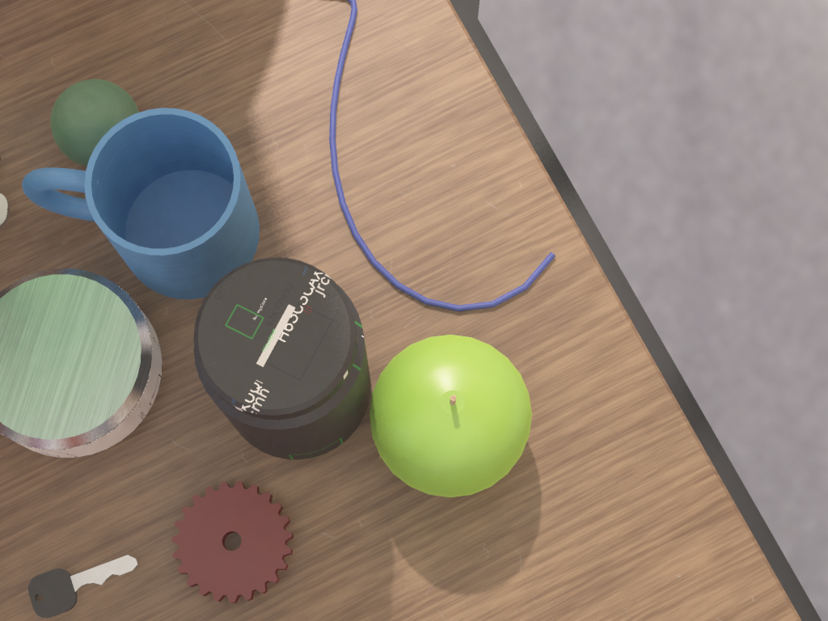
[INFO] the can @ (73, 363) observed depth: 61 centimeters.
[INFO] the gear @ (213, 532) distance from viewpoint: 61 centimeters.
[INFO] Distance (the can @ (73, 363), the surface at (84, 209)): 8 centimeters.
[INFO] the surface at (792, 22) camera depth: 87 centimeters.
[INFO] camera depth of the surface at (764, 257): 110 centimeters.
